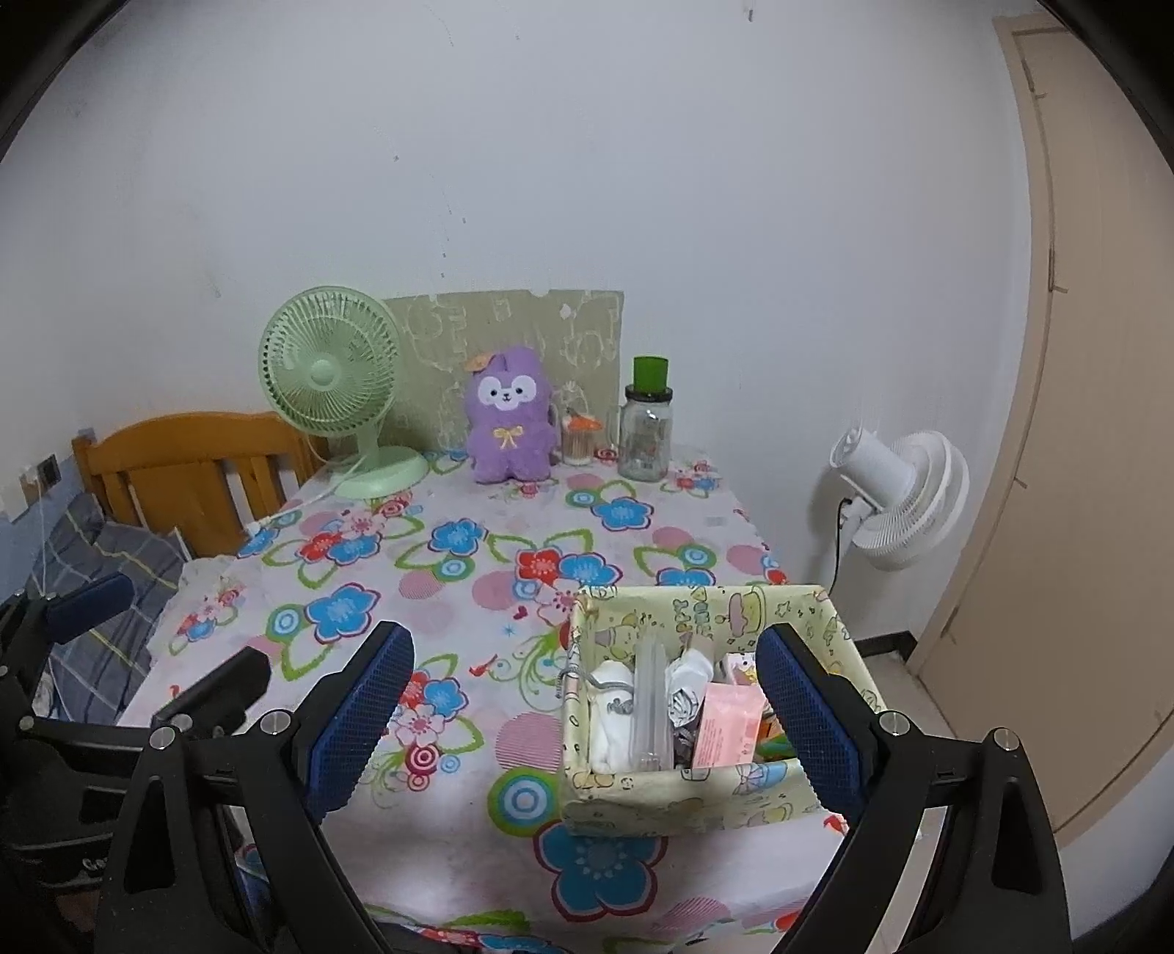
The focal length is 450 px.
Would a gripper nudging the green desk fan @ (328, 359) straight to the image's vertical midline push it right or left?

Right

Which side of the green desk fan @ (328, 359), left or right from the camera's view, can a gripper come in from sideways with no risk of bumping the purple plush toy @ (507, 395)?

Left

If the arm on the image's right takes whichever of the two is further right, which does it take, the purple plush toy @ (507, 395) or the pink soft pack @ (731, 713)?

The pink soft pack

